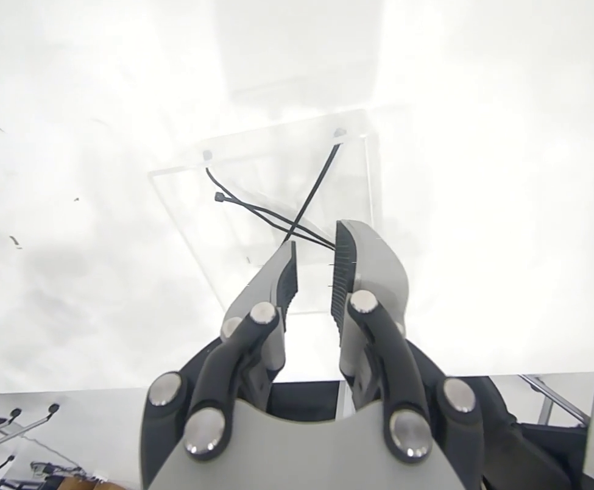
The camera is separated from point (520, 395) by 1.337 m.
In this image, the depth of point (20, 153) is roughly 0.164 m.
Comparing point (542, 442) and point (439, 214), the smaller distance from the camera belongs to point (439, 214).
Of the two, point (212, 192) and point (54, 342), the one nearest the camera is point (212, 192).
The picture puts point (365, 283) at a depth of 0.092 m.
